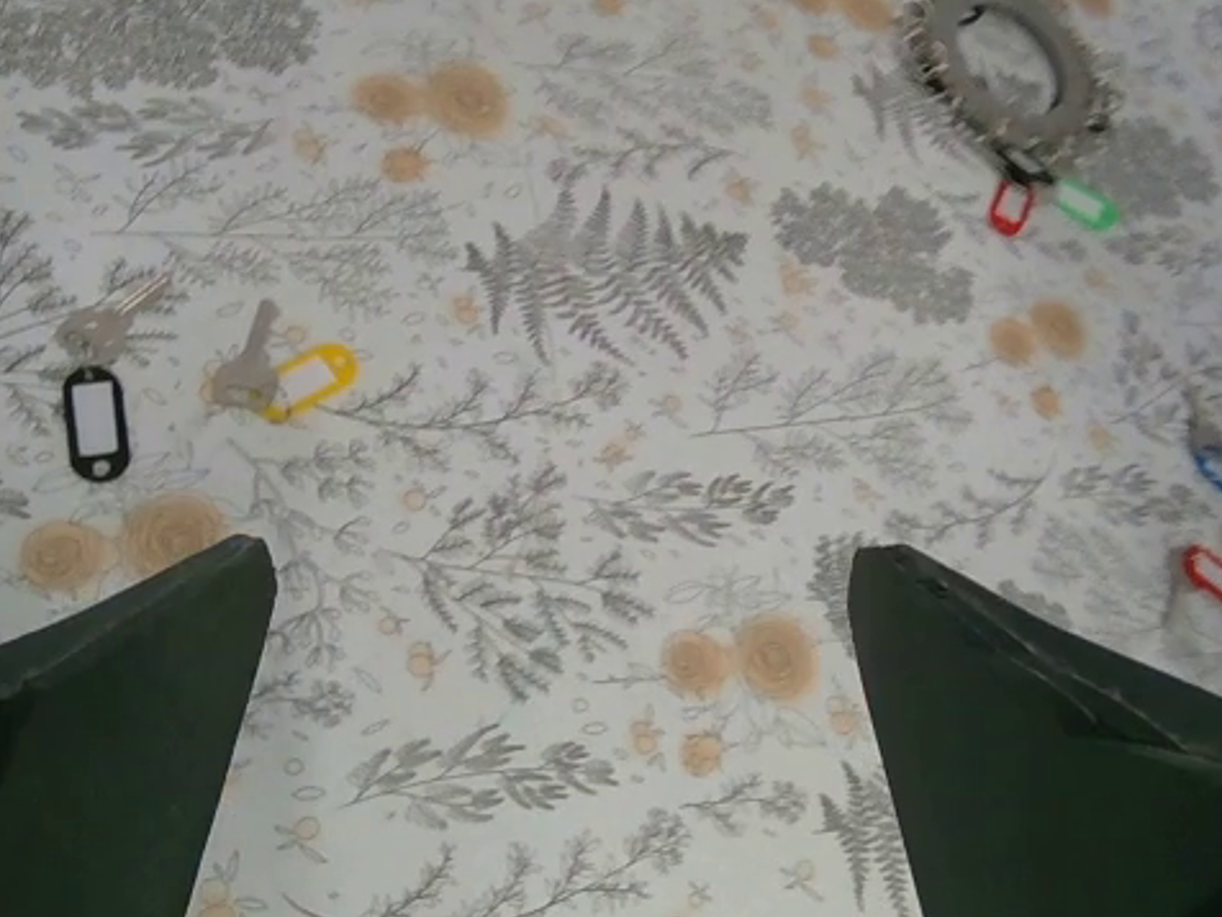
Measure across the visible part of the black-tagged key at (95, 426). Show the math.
True size ≈ 4.8 cm
Edges: (89, 365), (102, 480)
Size in pixels = √((102 - 89)² + (480 - 365)²) = 116 px
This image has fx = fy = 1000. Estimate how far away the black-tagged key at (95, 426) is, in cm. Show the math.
Distance = focal length × true size / size in pixels = 1000 × 4.8 / 116 = 41.4 cm
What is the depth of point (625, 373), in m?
0.479
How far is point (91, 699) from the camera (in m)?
0.095
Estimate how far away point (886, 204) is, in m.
0.576
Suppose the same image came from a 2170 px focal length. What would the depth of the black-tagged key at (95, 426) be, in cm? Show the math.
Distance = focal length × true size / size in pixels = 2170 × 4.8 / 116 = 89.8 cm
